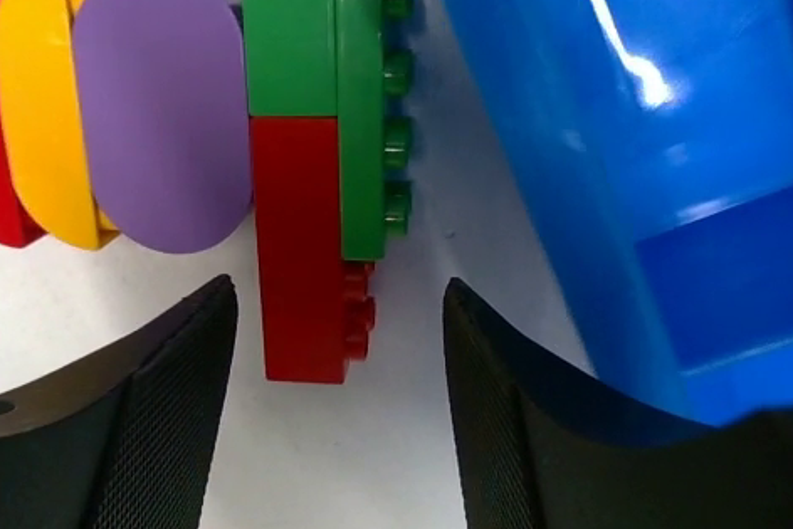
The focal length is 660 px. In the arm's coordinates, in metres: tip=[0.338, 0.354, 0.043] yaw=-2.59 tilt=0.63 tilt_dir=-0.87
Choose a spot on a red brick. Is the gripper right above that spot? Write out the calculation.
Red brick: at (306, 244)
Going straight down, the gripper lands at: (337, 293)
Error right in the picture ≈ -0.007 m
Error up in the picture ≈ 0.011 m
Picture right, in the arm's axes = (cos(yaw), sin(yaw)) = (cos(-2.59), sin(-2.59)) = (-0.852, -0.524)
Picture up, in the arm's axes = (-sin(yaw), cos(yaw)) = (0.524, -0.852)
Move = error right × picture right + error up × picture up = -0.007 × (-0.852, -0.524) + 0.011 × (0.524, -0.852) = (0.012, -0.006) m
Target = tip + move = (0.338, 0.354) + (0.012, -0.006) = (0.350, 0.348) m
Length of the move = √(0.012² + (-0.006)²) = 0.013 m
Lined up (within 0.02 m)? 0.013 < 0.02, so yes
